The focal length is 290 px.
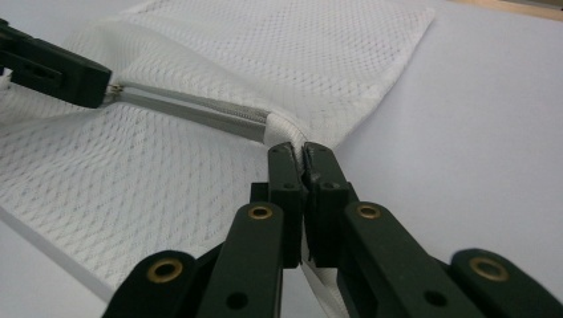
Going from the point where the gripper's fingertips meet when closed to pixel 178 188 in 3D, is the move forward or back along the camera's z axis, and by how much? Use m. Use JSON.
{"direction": "forward", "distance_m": 0.051}

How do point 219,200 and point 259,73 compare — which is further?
point 259,73

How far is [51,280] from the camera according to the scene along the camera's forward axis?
142 millimetres

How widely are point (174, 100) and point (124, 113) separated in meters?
0.04

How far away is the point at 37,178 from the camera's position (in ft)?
0.57

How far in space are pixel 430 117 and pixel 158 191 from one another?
19.0cm

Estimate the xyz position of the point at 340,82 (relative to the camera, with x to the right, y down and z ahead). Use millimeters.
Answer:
(48, -62, 231)

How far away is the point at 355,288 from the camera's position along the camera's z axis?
0.228 feet

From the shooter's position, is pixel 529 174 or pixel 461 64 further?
pixel 461 64

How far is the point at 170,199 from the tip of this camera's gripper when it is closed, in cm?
8.6

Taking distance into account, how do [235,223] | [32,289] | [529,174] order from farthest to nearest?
1. [529,174]
2. [32,289]
3. [235,223]

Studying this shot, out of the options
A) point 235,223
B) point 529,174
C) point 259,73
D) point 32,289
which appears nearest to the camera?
point 235,223

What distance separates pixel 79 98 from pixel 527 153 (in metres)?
0.27

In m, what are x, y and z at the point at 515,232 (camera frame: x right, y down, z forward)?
(0.123, 0.038, 0.149)

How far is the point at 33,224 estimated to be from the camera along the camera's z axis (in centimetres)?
15.2

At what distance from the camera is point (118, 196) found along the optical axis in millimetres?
165

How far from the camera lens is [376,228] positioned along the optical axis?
0.07m

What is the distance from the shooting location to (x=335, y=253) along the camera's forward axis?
81 mm

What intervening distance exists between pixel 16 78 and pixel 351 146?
192mm

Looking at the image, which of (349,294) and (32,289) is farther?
(32,289)

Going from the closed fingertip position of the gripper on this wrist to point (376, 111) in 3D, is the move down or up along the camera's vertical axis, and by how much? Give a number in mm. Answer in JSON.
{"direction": "up", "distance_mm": 44}

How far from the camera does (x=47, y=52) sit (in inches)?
5.98

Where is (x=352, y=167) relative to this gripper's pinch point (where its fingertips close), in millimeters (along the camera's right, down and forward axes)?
(36, -3, 68)

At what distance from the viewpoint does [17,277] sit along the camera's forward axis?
14.4 centimetres

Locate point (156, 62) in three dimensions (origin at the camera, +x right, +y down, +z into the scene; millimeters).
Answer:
(-85, -66, 196)

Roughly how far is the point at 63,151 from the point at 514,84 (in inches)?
13.15

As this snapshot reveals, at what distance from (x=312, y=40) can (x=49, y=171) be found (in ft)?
0.78
